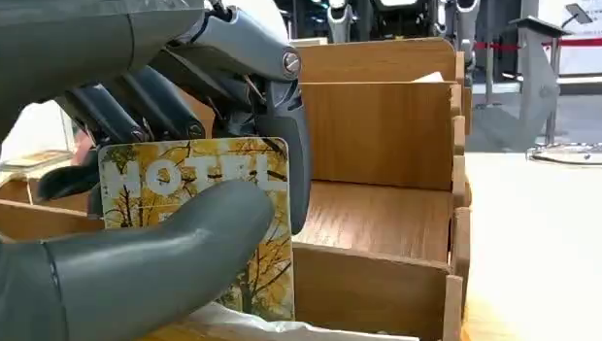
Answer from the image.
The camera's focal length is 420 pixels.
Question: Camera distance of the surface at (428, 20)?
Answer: 199.6 centimetres

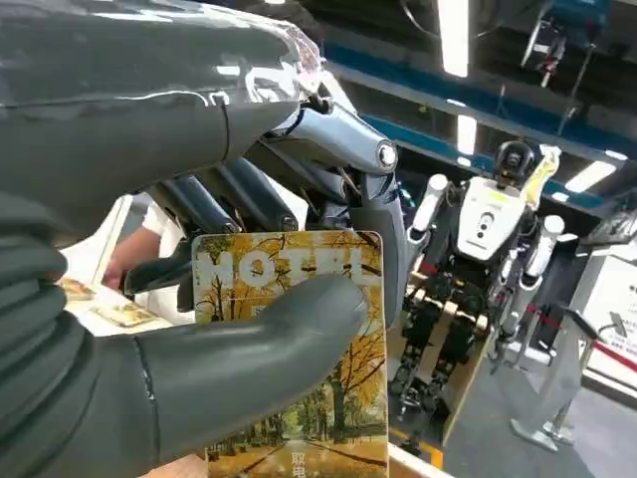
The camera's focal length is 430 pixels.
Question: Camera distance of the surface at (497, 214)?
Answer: 190.1 centimetres

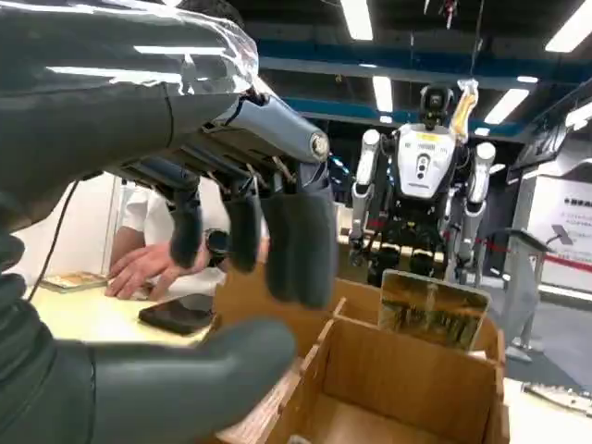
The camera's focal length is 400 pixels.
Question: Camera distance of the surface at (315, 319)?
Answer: 29.7 centimetres

